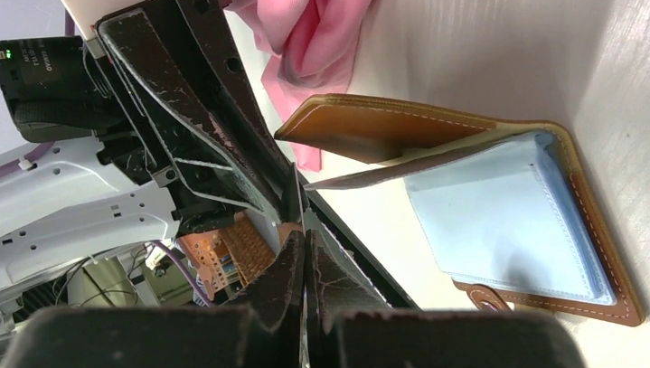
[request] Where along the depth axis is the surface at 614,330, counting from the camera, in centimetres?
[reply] ~15.2 cm
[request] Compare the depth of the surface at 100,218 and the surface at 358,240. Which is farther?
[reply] The surface at 100,218
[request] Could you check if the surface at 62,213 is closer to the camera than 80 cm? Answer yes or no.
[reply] Yes
